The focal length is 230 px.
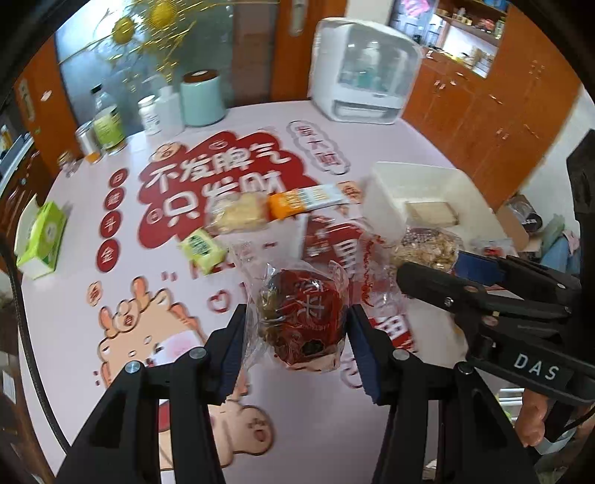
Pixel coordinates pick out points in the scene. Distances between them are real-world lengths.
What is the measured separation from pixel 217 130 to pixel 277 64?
28.2 cm

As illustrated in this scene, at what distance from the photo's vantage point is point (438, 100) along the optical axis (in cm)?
136.0

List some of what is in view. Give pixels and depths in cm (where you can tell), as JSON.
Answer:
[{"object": "small green pack", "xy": [202, 251], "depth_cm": 28.8}, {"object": "orange bar", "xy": [308, 201], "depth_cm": 34.8}, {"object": "pale cake", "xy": [242, 212], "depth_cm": 31.1}, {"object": "red snack", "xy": [301, 319], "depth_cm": 9.7}, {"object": "green tissue box", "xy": [40, 234]}, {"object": "red bag", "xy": [323, 238], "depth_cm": 32.1}]

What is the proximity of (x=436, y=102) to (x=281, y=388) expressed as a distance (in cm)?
223.7

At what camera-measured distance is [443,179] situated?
1.232ft

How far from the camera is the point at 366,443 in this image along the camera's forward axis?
0.645ft

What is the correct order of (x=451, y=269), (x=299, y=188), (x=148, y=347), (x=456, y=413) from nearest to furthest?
(x=456, y=413) < (x=451, y=269) < (x=148, y=347) < (x=299, y=188)

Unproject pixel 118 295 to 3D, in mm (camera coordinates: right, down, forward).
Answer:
(-256, 61, 253)

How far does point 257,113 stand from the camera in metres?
0.52

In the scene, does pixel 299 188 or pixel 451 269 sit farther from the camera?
pixel 299 188

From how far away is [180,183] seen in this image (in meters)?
0.37

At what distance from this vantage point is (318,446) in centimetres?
19.4

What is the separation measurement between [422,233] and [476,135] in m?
1.92

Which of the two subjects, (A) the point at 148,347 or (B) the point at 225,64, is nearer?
(A) the point at 148,347

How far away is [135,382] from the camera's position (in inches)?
2.15

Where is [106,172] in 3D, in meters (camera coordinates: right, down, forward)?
(-0.441, -0.185, 0.373)

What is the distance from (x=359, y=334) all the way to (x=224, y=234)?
273 mm

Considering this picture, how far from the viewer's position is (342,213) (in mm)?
369
